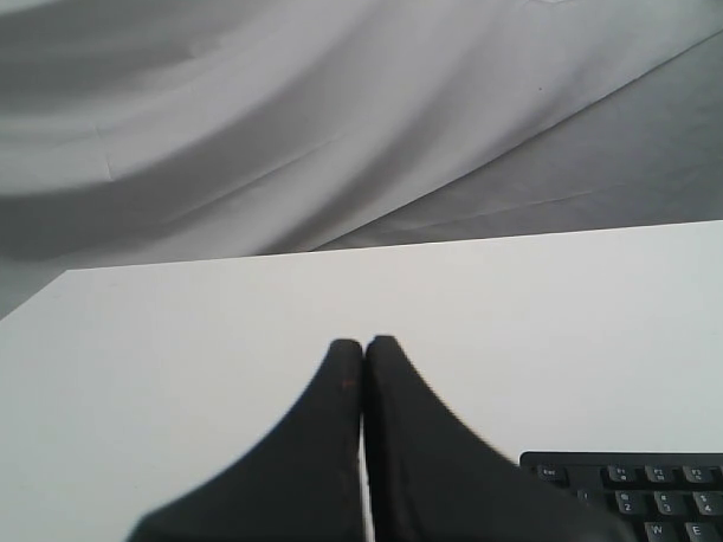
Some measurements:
depth at pixel (x=204, y=179) (centimeters): 114
Euclidean distance pixel (x=2, y=79) to pixel (x=488, y=405) (centimeters): 105
lens-to-pixel (x=517, y=223) distance (centimeters): 118
